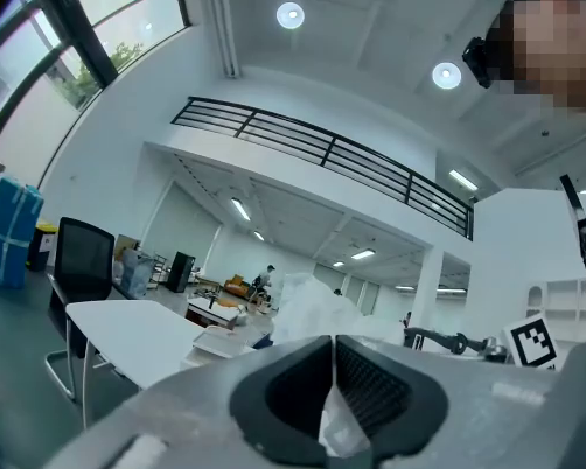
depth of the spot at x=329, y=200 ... 2.33 meters
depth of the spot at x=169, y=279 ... 4.30 meters
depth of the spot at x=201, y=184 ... 4.63 meters
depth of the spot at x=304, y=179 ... 2.39 meters
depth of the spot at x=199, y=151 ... 2.54 meters
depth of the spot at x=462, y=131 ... 2.32 meters
